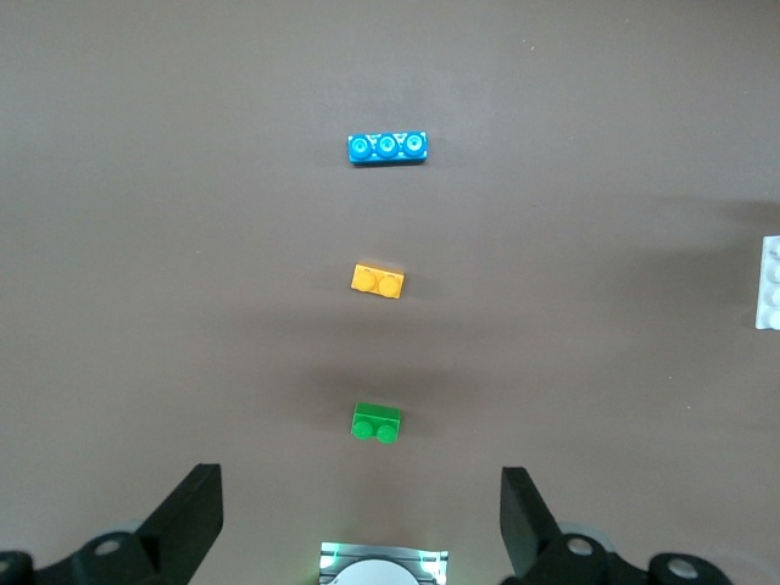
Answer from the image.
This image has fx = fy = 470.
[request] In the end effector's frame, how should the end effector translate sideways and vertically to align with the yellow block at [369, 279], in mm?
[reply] 21 to the left; 47 up
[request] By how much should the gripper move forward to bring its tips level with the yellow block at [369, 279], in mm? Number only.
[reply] 439
